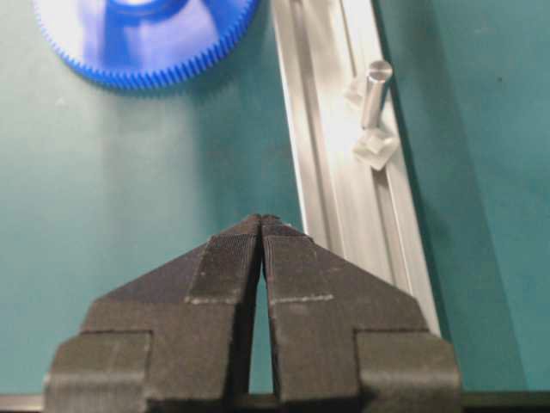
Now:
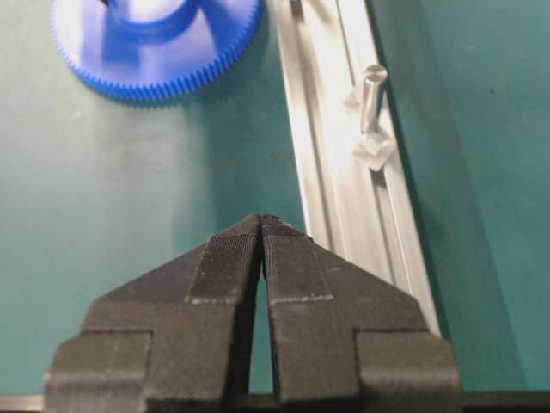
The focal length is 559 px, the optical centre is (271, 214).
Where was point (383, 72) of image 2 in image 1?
[388, 70]
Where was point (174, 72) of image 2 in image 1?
[166, 59]
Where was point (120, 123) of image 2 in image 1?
[108, 113]
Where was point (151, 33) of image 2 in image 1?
[141, 16]
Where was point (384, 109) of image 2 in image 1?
[387, 103]
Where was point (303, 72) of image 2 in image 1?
[301, 61]
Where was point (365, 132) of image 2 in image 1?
[366, 127]
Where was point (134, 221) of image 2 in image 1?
[125, 219]
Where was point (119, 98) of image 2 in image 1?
[105, 85]
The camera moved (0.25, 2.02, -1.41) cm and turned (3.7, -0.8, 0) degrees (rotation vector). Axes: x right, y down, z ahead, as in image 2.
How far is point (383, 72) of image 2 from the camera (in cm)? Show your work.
Match in image 1: (388, 70)
Lens distortion: small
Without the rotation = (388, 70) rotated by (-3.7, 0.8, 0) degrees = (394, 108)
Shift in y = 108 - 72 = 36 px
Pixels from centre = 108 - 214 = -106 px
Depth = (focal length * move down - pixels from centre * move ahead) / shift = (559 * 2.02 - (-106) * (-1.41)) / 36 = (1129.18 - 149.46) / 36 = 979.72 / 36 = 27.2 cm
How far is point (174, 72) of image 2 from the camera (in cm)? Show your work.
Match in image 1: (166, 59)
Lens distortion: small
Without the rotation = (166, 59) rotated by (-3.7, 0.8, 0) degrees = (176, 98)
Shift in y = 98 - 72 = 26 px
Pixels from centre = 98 - 214 = -116 px
Depth = (focal length * move down - pixels from centre * move ahead) / shift = (559 * 2.02 - (-116) * (-1.41)) / 26 = (1129.18 - 163.56) / 26 = 965.62 / 26 = 37.1 cm
